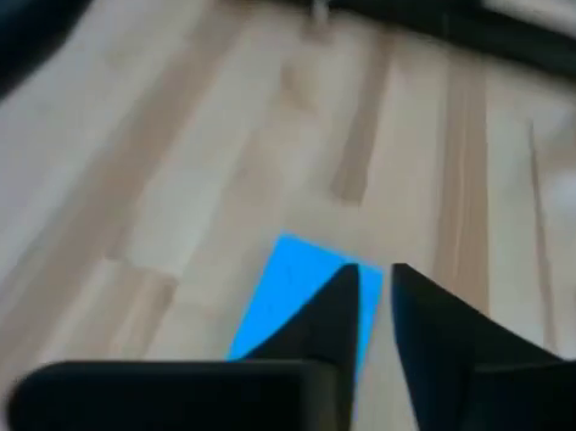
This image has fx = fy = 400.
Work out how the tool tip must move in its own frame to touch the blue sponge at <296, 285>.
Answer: 34mm left, 49mm down, 84mm forward
